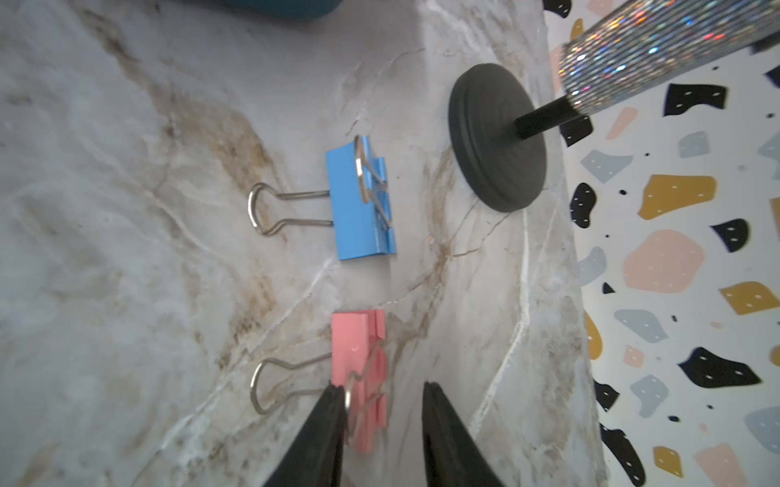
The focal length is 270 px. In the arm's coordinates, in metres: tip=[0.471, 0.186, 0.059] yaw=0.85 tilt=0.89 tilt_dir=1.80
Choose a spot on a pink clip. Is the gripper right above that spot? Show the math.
Pink clip: pixel (358, 341)
Going straight down, the gripper lands at: (358, 384)
Gap right in the picture ≈ 0.001 m
Gap up in the picture ≈ 0.016 m
Picture right, in the arm's axes = (cos(yaw), sin(yaw)) = (cos(0.85), sin(0.85)) = (0.660, 0.751)
Picture up, in the arm's axes = (-sin(yaw), cos(yaw)) = (-0.751, 0.660)
Move = gap right * picture right + gap up * picture up = 0.001 * (0.660, 0.751) + 0.016 * (-0.751, 0.660) = (-0.011, 0.011) m
Target = tip + move = (0.471, 0.186) + (-0.011, 0.011) = (0.460, 0.197) m
Distance to move = sqrt((-0.011)^2 + 0.011^2) = 0.016 m
Lined up (within 0.02 m)? 0.016 < 0.02, so yes
